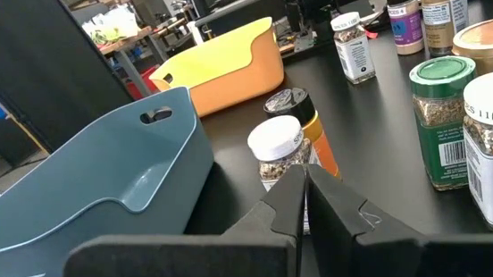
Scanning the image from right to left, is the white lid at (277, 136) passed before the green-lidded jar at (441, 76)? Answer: no
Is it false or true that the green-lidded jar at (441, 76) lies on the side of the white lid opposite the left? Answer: true
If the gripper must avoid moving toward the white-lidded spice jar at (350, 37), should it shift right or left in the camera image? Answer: left
